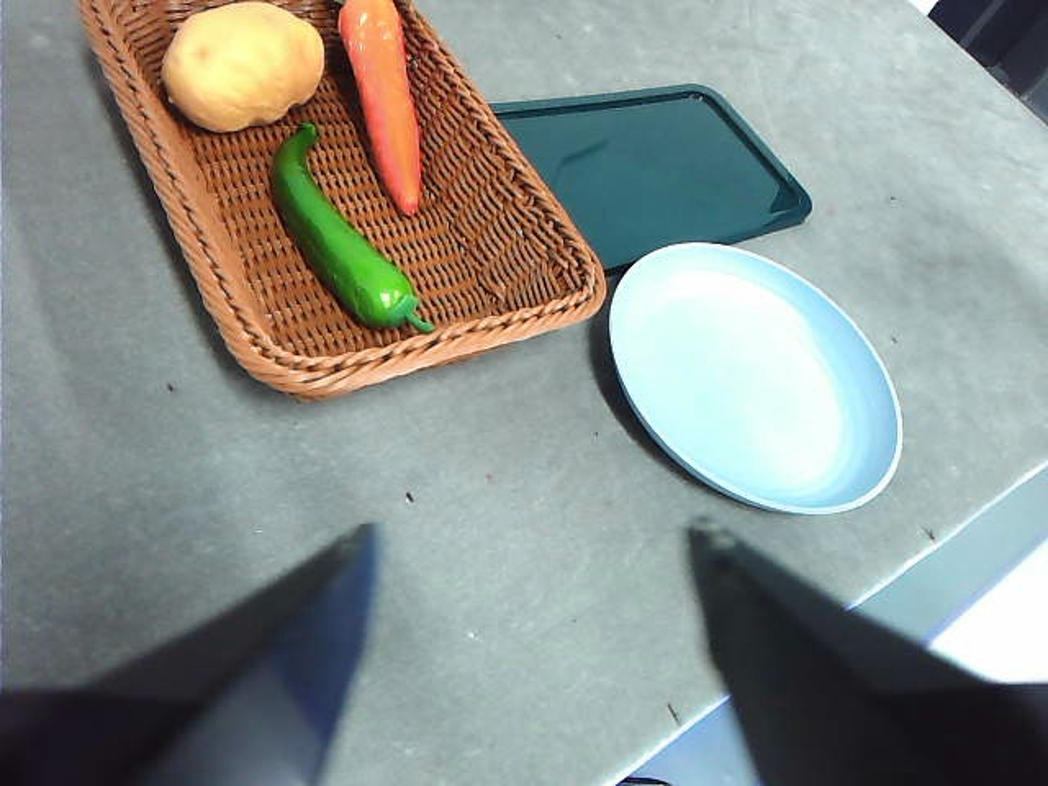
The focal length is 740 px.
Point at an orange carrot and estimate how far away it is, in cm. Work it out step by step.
Position in the image: (385, 97)
Endpoints: (365, 110), (414, 98)
Size in pixels = sqrt((414 - 365)^2 + (110 - 98)^2) = 50 px
True size ≈ 3.0 cm
Distance from the camera = focal length * true size / size in pixels = 740 * 3.0 / 50 = 44.4 cm
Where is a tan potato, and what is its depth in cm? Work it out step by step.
Position in the image: (243, 64)
Endpoints: (164, 84), (323, 46)
Size in pixels = sqrt((323 - 164)^2 + (84 - 46)^2) = 163 px
True size ≈ 9.0 cm
Distance from the camera = focal length * true size / size in pixels = 740 * 9.0 / 163 = 40.9 cm
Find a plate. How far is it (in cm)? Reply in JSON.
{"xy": [754, 372], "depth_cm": 48.7}
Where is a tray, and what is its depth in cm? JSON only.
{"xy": [647, 164], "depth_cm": 57.0}
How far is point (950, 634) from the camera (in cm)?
42.7
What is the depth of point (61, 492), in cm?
30.9
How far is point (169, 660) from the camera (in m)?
0.083
